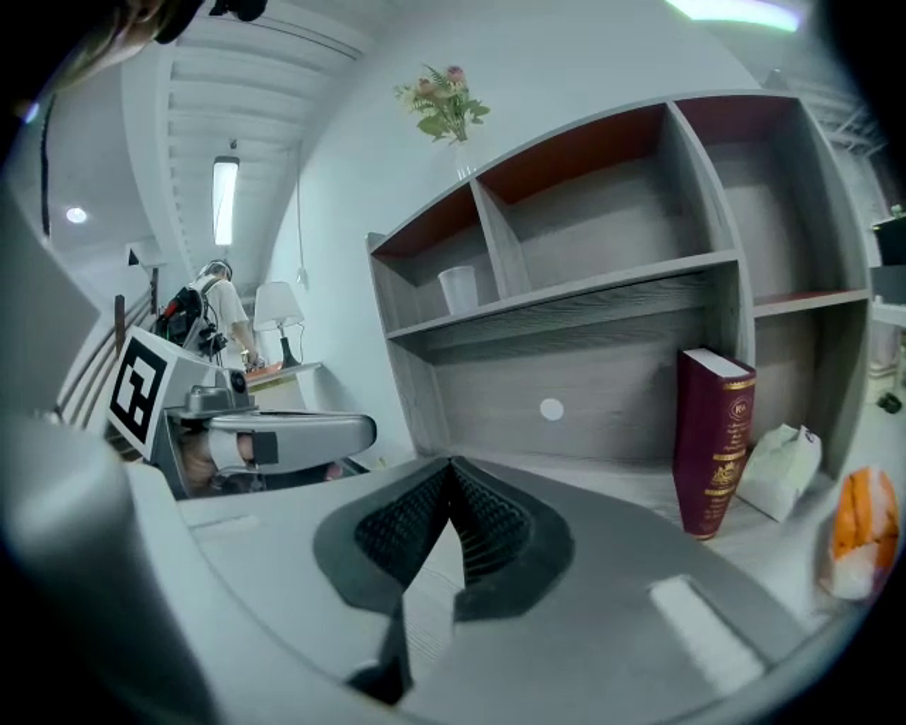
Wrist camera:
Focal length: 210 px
Do you know how wide the cup at pixel (456, 288) is (cm)?
Answer: 6.0 cm, roughly.
What's the range from the camera to the cup at pixel (456, 288) (cm)?
Answer: Around 36.3 cm.
